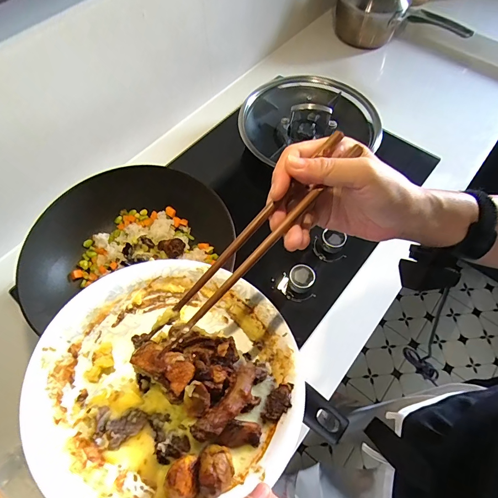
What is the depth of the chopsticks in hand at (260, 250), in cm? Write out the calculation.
Endpoints: (343, 134), (145, 341)
Physical size ≈ 21.8 cm
Apparent size = √((343 − 145)² + (341 − 134)²) = 286 px
Focal length ≈ 330 px
Depth = focal length × physical size ÷ apparent size = 330 × 21.8 ÷ 286 = 25.2 cm
